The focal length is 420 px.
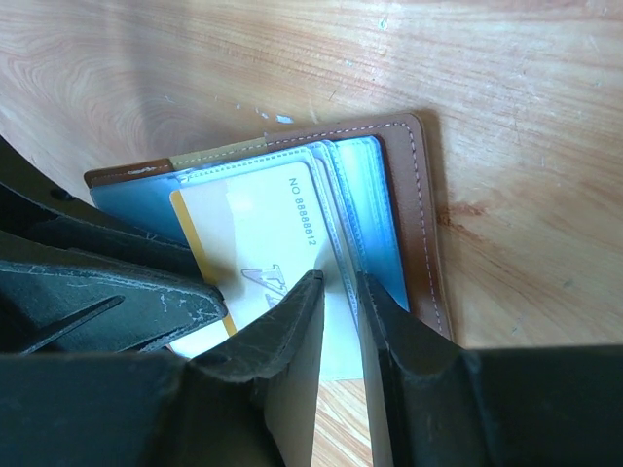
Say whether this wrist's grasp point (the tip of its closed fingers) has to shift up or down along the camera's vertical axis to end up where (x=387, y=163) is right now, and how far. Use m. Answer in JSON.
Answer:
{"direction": "up", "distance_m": 0.039}

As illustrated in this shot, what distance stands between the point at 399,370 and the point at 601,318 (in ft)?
0.25

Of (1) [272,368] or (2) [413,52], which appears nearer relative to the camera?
(1) [272,368]

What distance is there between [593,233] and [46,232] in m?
0.19

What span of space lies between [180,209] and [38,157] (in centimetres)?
28.9

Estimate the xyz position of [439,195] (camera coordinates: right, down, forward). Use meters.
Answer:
(0.040, -0.012, 0.126)

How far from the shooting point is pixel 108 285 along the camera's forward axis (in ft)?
0.50

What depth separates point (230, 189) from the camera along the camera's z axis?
15.1cm

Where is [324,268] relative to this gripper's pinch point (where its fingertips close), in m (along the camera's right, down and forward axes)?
(-0.002, -0.005, 0.001)

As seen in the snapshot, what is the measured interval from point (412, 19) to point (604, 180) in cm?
6.6

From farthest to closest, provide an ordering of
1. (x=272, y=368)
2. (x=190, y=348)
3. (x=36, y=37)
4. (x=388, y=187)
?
(x=36, y=37) → (x=190, y=348) → (x=388, y=187) → (x=272, y=368)

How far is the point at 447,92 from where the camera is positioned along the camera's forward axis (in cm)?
11.3

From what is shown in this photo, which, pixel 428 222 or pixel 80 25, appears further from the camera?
pixel 80 25

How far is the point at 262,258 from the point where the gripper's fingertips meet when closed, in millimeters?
27

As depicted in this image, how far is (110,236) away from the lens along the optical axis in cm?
16.8

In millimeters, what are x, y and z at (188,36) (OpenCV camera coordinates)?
(-52, -84, 181)

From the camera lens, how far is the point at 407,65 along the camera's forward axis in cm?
11.8

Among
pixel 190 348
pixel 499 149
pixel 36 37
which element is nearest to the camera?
pixel 499 149

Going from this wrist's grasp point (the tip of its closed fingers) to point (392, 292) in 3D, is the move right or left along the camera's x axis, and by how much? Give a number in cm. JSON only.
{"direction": "right", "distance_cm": 2.1}

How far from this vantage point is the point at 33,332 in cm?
16.5

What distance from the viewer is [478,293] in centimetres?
12.8

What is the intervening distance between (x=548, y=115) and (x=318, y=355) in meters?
0.09

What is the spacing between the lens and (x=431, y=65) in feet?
0.37

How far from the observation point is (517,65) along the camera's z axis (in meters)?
0.10

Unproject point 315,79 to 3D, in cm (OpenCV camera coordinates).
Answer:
(0.2, -5.3, 14.3)

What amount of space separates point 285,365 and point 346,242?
3.05 inches

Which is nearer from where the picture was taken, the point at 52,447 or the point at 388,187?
the point at 52,447
